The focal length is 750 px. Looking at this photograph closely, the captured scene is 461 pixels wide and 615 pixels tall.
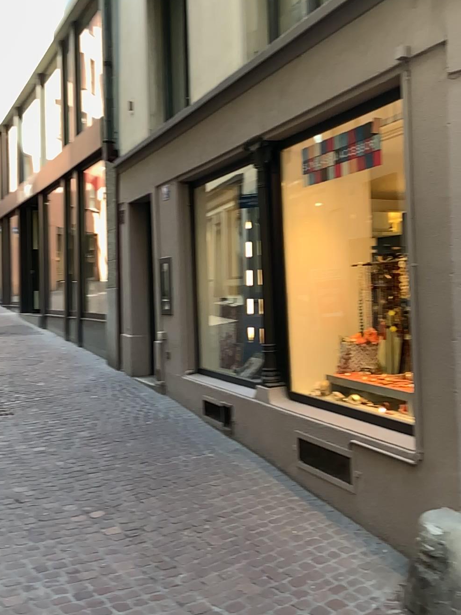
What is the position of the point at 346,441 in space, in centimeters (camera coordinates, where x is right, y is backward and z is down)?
(74, -483, 86)

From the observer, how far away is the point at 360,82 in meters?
4.46

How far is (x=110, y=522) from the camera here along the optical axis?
483cm

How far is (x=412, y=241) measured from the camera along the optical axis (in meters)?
3.99

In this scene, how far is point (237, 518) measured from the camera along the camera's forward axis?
487 cm

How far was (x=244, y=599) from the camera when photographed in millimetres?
3797

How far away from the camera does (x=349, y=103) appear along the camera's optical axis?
4802mm

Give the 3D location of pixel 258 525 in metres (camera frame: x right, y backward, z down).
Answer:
(0.18, -4.73, 1.36)

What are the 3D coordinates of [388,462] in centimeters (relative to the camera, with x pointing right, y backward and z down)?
(92, -438, 90)

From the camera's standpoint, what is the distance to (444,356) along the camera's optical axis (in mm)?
3817

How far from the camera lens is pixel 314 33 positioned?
191 inches

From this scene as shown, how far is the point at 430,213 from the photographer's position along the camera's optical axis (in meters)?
3.82
